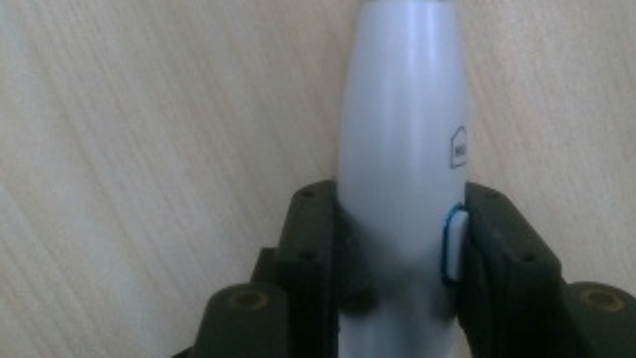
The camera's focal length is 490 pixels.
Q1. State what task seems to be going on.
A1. The gripper seems to be grasping a pale, tapered handheld object.

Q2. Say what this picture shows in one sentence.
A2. A black gripper holds a smooth, pale grey or white tapered object with a blue-edged button-like part, above a light wood-grain surface.

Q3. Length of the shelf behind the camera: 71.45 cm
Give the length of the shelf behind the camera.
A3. 71.45 cm

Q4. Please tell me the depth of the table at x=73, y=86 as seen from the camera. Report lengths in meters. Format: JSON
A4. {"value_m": 0.116}

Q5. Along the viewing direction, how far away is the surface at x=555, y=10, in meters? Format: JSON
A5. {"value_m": 0.104}

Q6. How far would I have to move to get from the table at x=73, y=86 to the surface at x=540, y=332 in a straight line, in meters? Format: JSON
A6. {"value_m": 0.109}

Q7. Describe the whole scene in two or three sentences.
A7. Two black gripper fingers are closed around a pale, tapered object that has a small dark printed mark and a raised blue-edged part on its side. Behind it is a light-coloured surface with a wood-grain pattern. The picture is somewhat blurry, and no other loose objects are in view.

